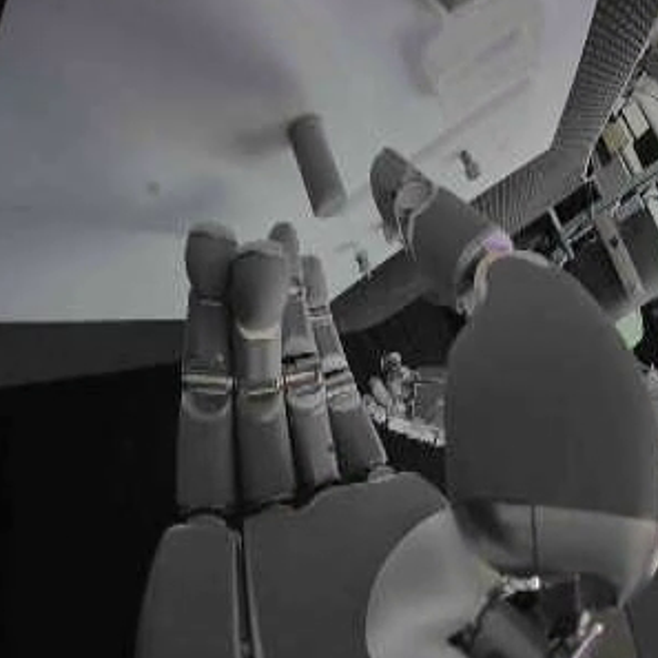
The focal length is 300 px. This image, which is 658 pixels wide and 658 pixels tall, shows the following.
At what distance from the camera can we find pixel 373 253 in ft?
1.12

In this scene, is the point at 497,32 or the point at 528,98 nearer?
the point at 497,32

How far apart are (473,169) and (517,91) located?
6.3cm

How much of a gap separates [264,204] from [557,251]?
4.427 feet

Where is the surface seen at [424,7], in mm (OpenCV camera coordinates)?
(37, -117, 98)

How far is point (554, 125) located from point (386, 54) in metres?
0.25

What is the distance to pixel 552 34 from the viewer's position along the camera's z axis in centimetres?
11.8

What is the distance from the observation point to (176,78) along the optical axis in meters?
0.09

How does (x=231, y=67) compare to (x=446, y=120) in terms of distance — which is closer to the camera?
(x=231, y=67)

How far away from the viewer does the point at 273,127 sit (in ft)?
0.42

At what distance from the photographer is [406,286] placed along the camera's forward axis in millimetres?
634

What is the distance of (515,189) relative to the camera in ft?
1.19

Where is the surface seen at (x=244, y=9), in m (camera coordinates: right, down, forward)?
(-0.034, -0.084, 0.078)

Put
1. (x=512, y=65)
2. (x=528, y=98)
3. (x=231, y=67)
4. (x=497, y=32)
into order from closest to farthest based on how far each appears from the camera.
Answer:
(x=231, y=67), (x=497, y=32), (x=512, y=65), (x=528, y=98)

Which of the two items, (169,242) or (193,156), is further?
(169,242)

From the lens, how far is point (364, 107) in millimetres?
145

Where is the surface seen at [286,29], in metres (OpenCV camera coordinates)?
(-0.021, -0.089, 0.091)

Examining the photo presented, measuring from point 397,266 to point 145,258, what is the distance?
37.2 centimetres

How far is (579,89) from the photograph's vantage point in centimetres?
18.3

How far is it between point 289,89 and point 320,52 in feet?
0.06

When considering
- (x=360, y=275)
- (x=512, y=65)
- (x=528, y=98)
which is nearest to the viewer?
(x=512, y=65)

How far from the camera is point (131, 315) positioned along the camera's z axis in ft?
0.71

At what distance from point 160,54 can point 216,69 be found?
0.02m
